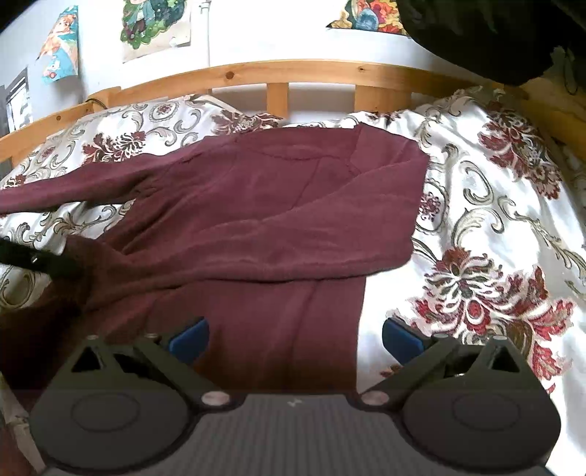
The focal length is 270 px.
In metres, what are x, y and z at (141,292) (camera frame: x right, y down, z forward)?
(-0.125, 0.031, 0.193)

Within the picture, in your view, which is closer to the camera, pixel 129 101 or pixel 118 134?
pixel 118 134

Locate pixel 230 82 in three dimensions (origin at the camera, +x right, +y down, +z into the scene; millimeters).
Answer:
(-147, -386, 509)

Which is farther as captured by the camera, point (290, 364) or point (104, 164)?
point (104, 164)

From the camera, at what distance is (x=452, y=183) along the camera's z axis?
0.280 meters

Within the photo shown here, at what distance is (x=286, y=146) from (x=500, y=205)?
302 mm

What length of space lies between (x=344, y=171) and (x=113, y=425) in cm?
33.6

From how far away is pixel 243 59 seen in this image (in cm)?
52.4

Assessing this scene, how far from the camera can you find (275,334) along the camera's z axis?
0.183m

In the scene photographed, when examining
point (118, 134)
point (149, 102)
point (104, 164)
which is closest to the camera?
point (104, 164)

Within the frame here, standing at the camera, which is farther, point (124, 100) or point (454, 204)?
point (124, 100)

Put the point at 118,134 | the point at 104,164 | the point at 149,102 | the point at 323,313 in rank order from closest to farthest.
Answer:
the point at 323,313
the point at 104,164
the point at 118,134
the point at 149,102

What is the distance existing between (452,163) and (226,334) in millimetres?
325

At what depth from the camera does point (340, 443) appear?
0.137 ft

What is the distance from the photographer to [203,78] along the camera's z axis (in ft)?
1.674

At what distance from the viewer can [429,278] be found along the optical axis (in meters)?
0.220

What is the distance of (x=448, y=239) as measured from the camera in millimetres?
244

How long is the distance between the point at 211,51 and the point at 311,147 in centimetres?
45.0

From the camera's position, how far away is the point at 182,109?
1.651 ft

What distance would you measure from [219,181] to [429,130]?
0.315 meters

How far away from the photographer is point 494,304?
169 mm

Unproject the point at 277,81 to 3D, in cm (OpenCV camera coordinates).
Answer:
(-4.0, -36.9, 49.6)

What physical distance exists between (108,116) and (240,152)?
370 mm
